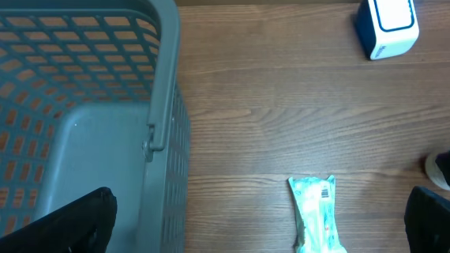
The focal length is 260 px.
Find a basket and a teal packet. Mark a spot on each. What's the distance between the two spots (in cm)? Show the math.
Basket: pixel (94, 122), depth ≈ 47.8 cm
Teal packet: pixel (313, 190), depth ≈ 42.6 cm
Difference across the image ≈ 41.3 cm
Depth difference = 47.8 - 42.6 = 5.2 cm
Distance = √(difference across the image² + depth difference²) = √(41.3² + 5.2²) = 41.6 cm
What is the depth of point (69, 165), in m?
0.451
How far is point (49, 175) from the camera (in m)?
0.434
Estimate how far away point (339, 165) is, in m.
0.461
